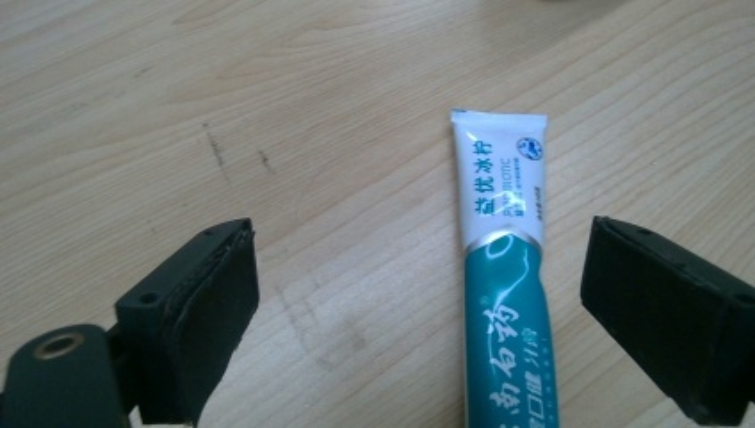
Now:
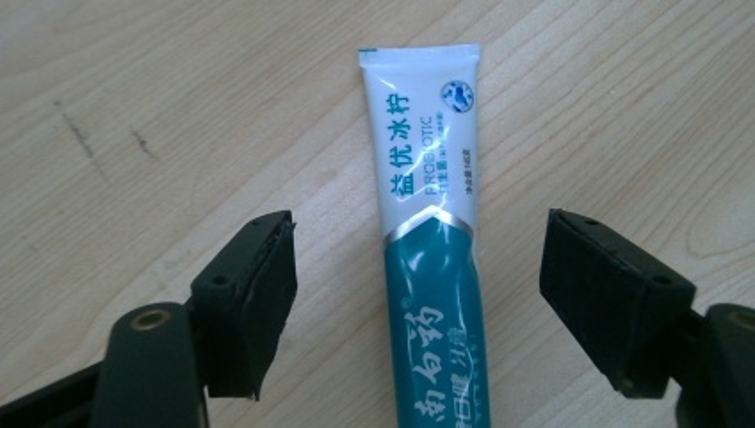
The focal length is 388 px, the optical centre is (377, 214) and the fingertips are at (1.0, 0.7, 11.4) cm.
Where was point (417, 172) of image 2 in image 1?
[497, 198]
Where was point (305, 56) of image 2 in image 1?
[406, 112]
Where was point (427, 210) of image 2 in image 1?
[505, 227]
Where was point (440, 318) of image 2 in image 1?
[516, 317]
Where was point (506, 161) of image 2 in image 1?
[567, 207]
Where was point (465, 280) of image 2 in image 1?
[537, 289]
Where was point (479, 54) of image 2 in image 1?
[547, 122]
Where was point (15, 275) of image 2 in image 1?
[132, 251]
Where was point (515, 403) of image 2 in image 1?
out of view
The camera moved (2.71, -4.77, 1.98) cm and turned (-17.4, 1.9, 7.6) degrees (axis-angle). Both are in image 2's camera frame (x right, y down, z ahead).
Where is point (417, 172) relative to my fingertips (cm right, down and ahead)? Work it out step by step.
Same point in image 1: (497, 198)
Lens distortion: small
With the camera's turn undone = (497, 198) rotated by (17.4, -1.9, -7.6) degrees = (479, 59)
Disparity in y = 59 - 172 = -113 px
Pixels from centre = 59 - 214 = -155 px
Depth = (focal length * move down - pixels from centre * move ahead) / disparity = (388 * (-4.77) - (-155) * 1.98) / (-113) = (-1850.76 - (-306.9)) / (-113) = -1543.86 / (-113) = 13.7 cm
Right of the camera = (x - centre x) * depth / focal length = (417 - 377) * 13.7 / 388 = 1.4 cm
Down from the camera = (y - centre y) * depth / focal length = (172 - 214) * 13.7 / 388 = -1.5 cm
Offset = (right, down, depth) - fingertips = (1.4, -1.5, 13.7) - (1.0, 0.7, 11.4) = (0.4, -2.2, 2.3) cm
Between the fingers? no
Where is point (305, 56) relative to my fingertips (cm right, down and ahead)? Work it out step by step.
Same point in image 1: (406, 112)
Lens distortion: small
With the camera's turn undone = (406, 112) rotated by (17.4, -1.9, -7.6) degrees = (372, -32)
Disparity in y = -32 - 56 = -88 px
Pixels from centre = -32 - 214 = -246 px
Depth = (focal length * move down - pixels from centre * move ahead) / disparity = (388 * (-4.77) - (-246) * 1.98) / (-88) = (-1850.76 - (-487.08)) / (-88) = -1363.68 / (-88) = 15.5 cm
Right of the camera = (x - centre x) * depth / focal length = (305 - 377) * 15.5 / 388 = -2.9 cm
Down from the camera = (y - centre y) * depth / focal length = (56 - 214) * 15.5 / 388 = -6.3 cm
Offset = (right, down, depth) - fingertips = (-2.9, -6.3, 15.5) - (1.0, 0.7, 11.4) = (-3.9, -7.0, 4.1) cm
Between the fingers? no
